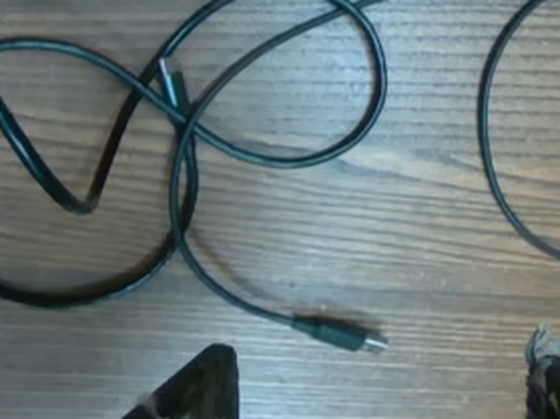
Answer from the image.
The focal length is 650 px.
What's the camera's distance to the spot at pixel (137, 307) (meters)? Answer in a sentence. The spot at pixel (137, 307) has a depth from the camera of 0.331m.
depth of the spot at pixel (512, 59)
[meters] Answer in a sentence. The spot at pixel (512, 59) is at a depth of 0.320m.
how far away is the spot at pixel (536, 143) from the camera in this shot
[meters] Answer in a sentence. Relative to the camera, the spot at pixel (536, 143) sits at a depth of 0.330m.
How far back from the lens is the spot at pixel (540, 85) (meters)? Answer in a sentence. The spot at pixel (540, 85) lies at roughly 0.324m from the camera.
